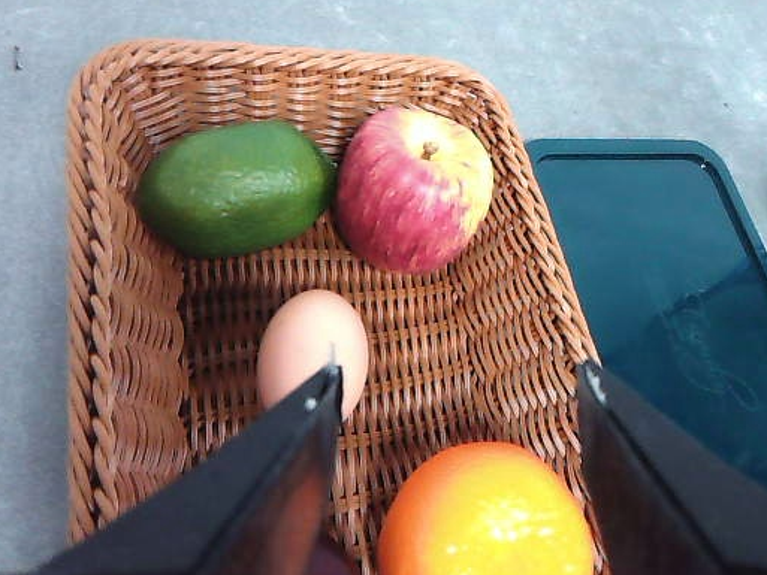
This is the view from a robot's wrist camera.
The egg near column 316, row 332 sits 27.1 centimeters from the camera.
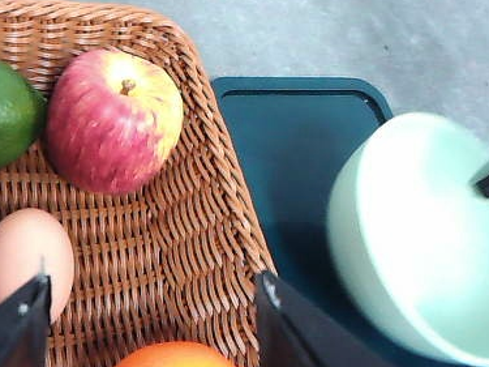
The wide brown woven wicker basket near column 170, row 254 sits 33.1 centimeters from the camera.
